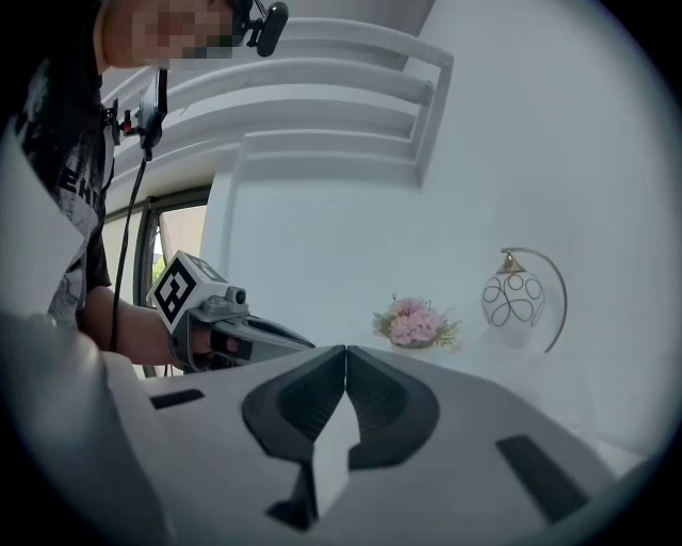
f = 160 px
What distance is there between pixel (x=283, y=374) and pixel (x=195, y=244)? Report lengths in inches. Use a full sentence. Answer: The real-world distance between pixel (x=283, y=374) and pixel (x=195, y=244) is approximately 52.5 inches.
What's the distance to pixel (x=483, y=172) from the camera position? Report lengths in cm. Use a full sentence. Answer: The camera sees pixel (x=483, y=172) at a depth of 36.8 centimetres.
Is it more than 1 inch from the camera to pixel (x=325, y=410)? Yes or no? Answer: yes
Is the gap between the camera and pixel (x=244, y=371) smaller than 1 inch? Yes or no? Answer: no
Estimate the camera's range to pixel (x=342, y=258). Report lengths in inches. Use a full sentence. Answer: The estimated depth of pixel (x=342, y=258) from the camera is 26.2 inches.
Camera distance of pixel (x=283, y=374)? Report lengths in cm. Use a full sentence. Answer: From where the picture was taken, pixel (x=283, y=374) is about 6.3 centimetres away.
